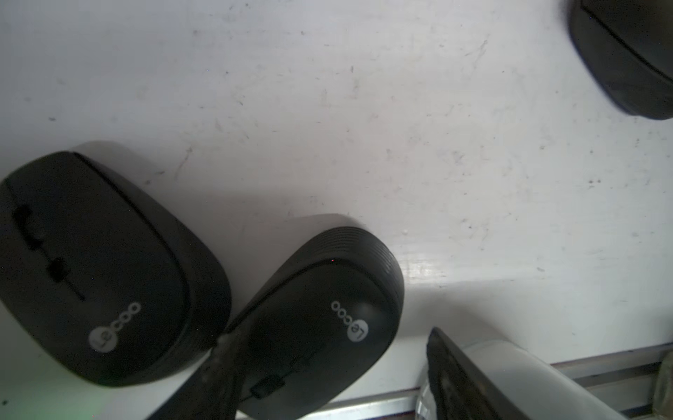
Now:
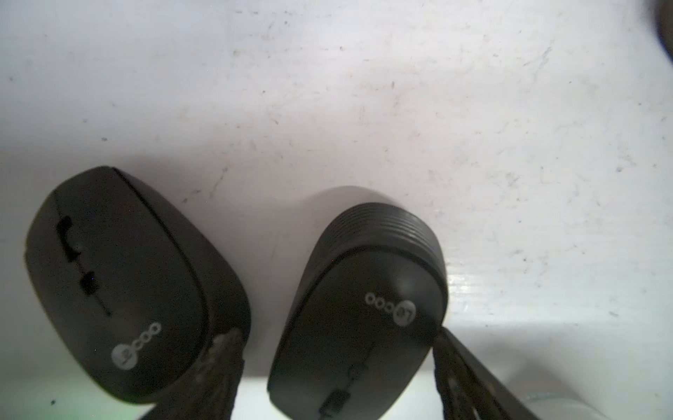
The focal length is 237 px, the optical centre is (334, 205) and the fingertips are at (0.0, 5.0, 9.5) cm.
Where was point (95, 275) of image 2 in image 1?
[64, 262]
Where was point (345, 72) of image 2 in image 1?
[307, 56]
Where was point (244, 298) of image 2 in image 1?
[224, 278]
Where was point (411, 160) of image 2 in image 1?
[371, 140]
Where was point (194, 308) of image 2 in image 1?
[175, 289]
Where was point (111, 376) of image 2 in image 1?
[88, 363]
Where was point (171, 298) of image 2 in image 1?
[150, 279]
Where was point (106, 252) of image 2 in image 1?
[75, 239]
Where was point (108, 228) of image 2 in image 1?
[74, 213]
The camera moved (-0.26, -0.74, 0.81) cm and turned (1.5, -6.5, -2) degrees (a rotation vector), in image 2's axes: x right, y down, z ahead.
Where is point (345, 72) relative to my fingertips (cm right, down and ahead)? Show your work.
In image 1: (307, 56)
Lens distortion: small
Corrected for the turn = (307, 56) rotated by (-1.5, 6.5, 2) degrees = (339, 65)
Parallax in y = 65 − 72 = -7 px, too small to triangulate
Depth by eye ≈ 10.9 cm
Right of the camera ≈ 0.5 cm
Down from the camera ≈ -5.7 cm
From the fingertips = (right, down, depth) − fingertips = (0.5, -5.7, 10.9) − (0.0, 5.0, 9.5) = (0.5, -10.7, 1.4) cm
Would closing now pinch that exact spot? no
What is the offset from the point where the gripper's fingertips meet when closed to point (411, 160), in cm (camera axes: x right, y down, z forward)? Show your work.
In image 1: (371, 140)
Lens distortion: small, but non-square pixels can throw off triangulation
Depth by eye ≈ 11.2 cm
Right of the camera = (x − centre x) × depth / focal length = (411 − 334) × 11.2 / 237 = 3.6 cm
Down from the camera = (y − centre y) × depth / focal length = (160 − 205) × 11.2 / 237 = -2.1 cm
From the fingertips = (right, down, depth) − fingertips = (3.6, -2.1, 11.2) − (0.0, 5.0, 9.5) = (3.6, -7.1, 1.7) cm
Would closing now pinch that exact spot? no
